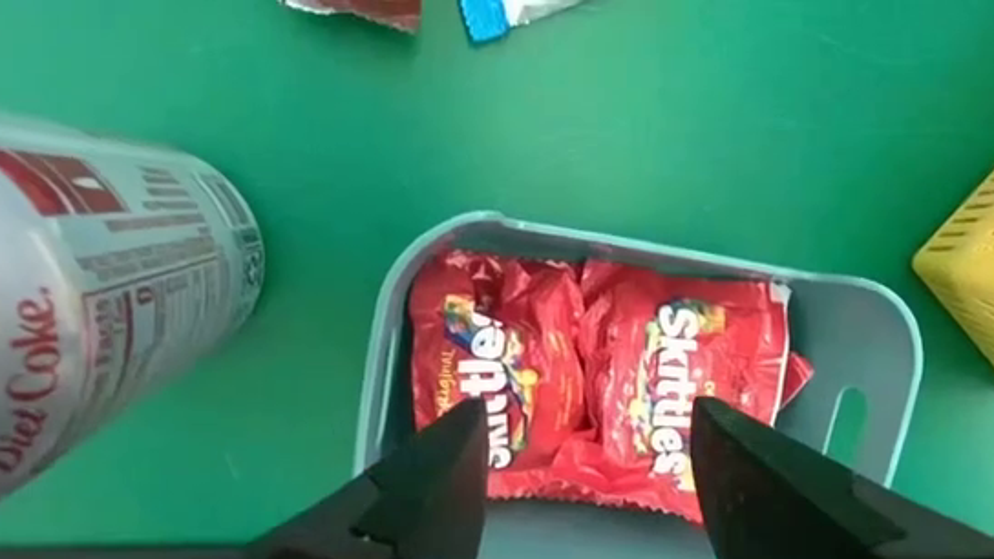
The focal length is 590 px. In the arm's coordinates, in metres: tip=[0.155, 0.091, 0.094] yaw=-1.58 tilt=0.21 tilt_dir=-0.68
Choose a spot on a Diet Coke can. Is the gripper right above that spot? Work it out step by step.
Diet Coke can: pixel (81, 291)
Where the gripper would land: (542, 346)
Error right in the image ≈ -0.079 m
Error up in the image ≈ 0.027 m
Image right, in the arm's axes = (cos(yaw), sin(yaw)) = (cos(-1.58), sin(-1.58)) = (-0.009, -1.000)
Image up, in the arm's axes = (-sin(yaw), cos(yaw)) = (1.000, -0.009)
Move = error right · image right + error up · image up = -0.079 · (-0.009, -1.000) + 0.027 · (1.000, -0.009) = (0.028, 0.079) m
Target = tip + move = (0.155, 0.091) + (0.028, 0.079) = (0.183, 0.170) m
Distance to move = √(0.028² + 0.079²) = 0.084 m
Lined up (within 0.02 m)? 0.084 ≥ 0.02, so no
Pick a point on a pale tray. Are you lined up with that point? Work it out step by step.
Pale tray: pixel (868, 366)
Where the gripper would land: (542, 346)
Error right in the image ≈ 0.102 m
Error up in the image ≈ -0.008 m
Image right, in the arm's axes = (cos(yaw), sin(yaw)) = (cos(-1.58), sin(-1.58)) = (-0.009, -1.000)
Image up, in the arm's axes = (-sin(yaw), cos(yaw)) = (1.000, -0.009)
Move = error right · image right + error up · image up = 0.102 · (-0.009, -1.000) + (-0.008) · (1.000, -0.009) = (-0.009, -0.102) m
Target = tip + move = (0.155, 0.091) + (-0.009, -0.102) = (0.146, -0.011) m
Distance to move = √((-0.009)² + (-0.102)²) = 0.102 m
Lined up (within 0.02 m)? 0.102 ≥ 0.02, so no
